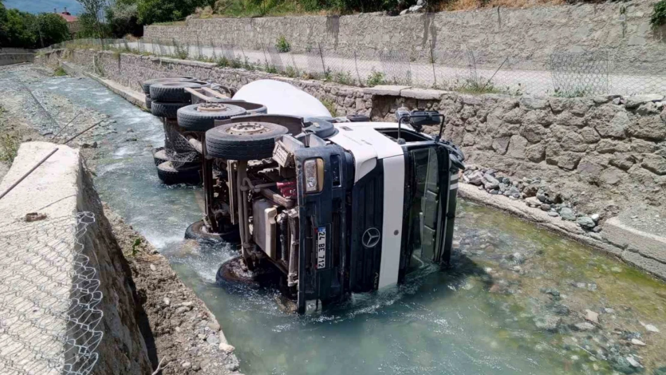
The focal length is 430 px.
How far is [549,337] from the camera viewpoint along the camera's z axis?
13.3 ft

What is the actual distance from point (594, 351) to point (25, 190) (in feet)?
15.8

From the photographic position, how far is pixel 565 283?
4887mm

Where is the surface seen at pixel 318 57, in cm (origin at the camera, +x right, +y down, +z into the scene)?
(-47, -428, 1427)

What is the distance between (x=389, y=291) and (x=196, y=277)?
7.53 ft

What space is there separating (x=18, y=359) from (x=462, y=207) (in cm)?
622

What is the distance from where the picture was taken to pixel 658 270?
194 inches

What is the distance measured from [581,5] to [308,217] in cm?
828

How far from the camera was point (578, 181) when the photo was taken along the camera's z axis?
20.7 feet

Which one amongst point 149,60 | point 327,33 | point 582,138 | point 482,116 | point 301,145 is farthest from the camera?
point 149,60

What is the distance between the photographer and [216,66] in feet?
51.3

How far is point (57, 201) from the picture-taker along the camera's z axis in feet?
9.44

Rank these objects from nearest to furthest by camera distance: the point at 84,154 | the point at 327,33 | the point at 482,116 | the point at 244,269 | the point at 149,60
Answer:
1. the point at 244,269
2. the point at 482,116
3. the point at 84,154
4. the point at 327,33
5. the point at 149,60

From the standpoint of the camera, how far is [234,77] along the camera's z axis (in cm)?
1412

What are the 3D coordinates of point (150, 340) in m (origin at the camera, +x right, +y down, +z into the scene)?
(-1.40, 1.17, 3.30)

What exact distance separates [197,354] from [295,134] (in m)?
2.95

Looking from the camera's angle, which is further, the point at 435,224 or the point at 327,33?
the point at 327,33

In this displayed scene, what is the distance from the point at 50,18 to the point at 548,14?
62364 millimetres

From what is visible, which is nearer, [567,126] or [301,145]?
[301,145]

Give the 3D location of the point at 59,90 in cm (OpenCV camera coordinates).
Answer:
(-1485, -527, 2339)

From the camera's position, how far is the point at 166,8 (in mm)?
35438

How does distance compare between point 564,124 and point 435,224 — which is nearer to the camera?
point 435,224

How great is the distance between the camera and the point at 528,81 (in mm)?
8469
